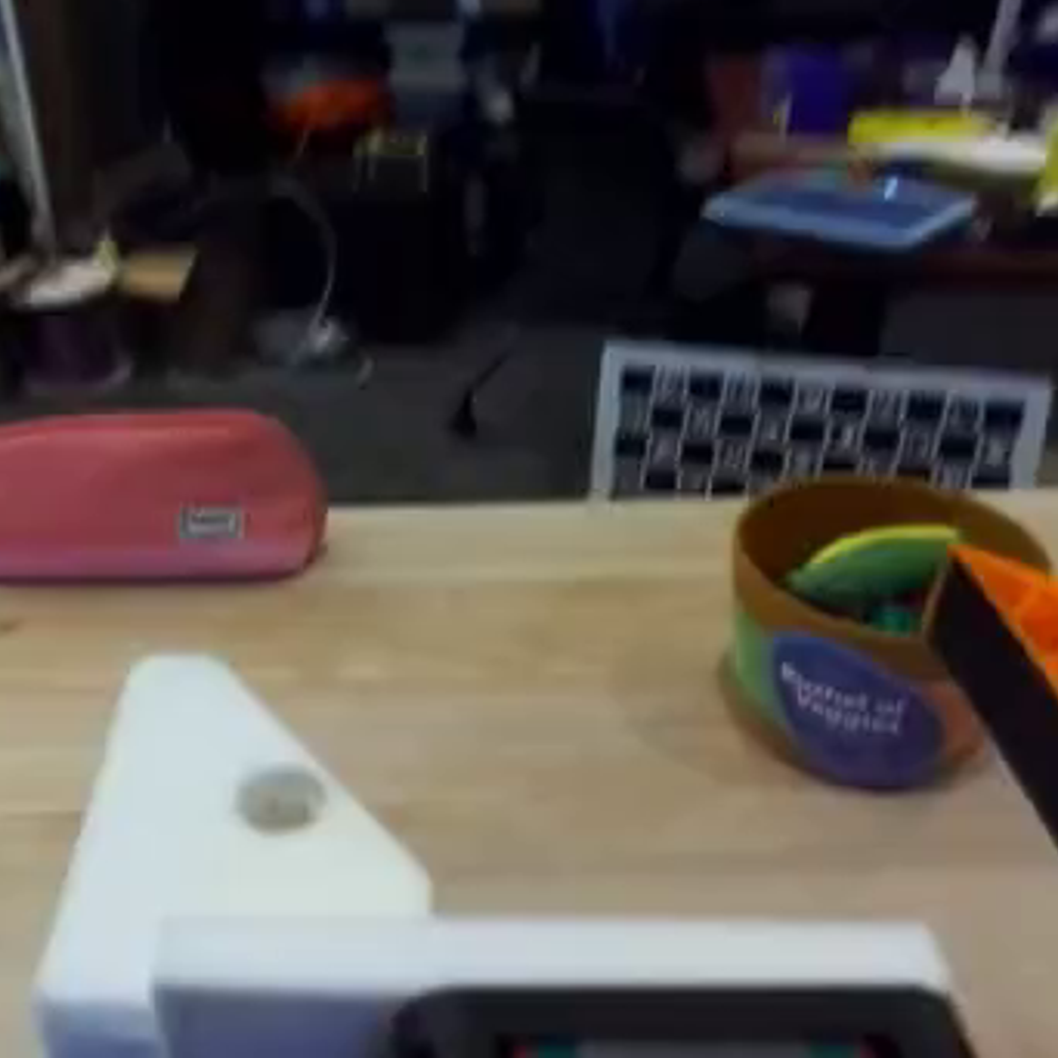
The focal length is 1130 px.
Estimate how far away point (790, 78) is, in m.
2.120
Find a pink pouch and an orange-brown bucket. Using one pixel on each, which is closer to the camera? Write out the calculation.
Pink pouch: at (125, 496), depth ≈ 66.7 cm
Orange-brown bucket: at (867, 663), depth ≈ 47.4 cm
Depths: 47.4 < 66.7
Closer to the camera: orange-brown bucket
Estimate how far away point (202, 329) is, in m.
3.266
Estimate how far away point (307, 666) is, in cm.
61.6
